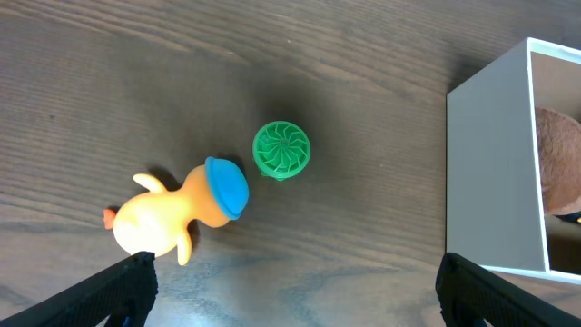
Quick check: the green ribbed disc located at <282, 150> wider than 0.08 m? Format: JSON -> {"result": false}
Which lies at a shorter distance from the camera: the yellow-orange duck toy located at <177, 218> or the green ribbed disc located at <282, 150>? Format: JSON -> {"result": "yellow-orange duck toy"}
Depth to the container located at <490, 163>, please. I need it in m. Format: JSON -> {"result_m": 0.250}
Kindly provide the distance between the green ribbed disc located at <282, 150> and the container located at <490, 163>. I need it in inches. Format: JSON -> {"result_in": 7.0}
